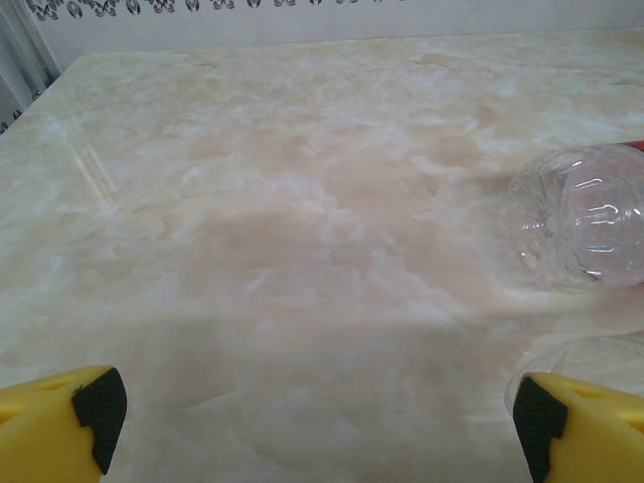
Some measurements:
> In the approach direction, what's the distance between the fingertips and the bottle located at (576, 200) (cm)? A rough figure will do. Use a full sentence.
The remaining forward travel before the fingers are even with the bottle located at (576, 200) is 8 cm.
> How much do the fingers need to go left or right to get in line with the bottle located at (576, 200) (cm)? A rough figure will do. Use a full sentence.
Measured left/right from the fingertips, the bottle located at (576, 200) sits 10 cm to the right.
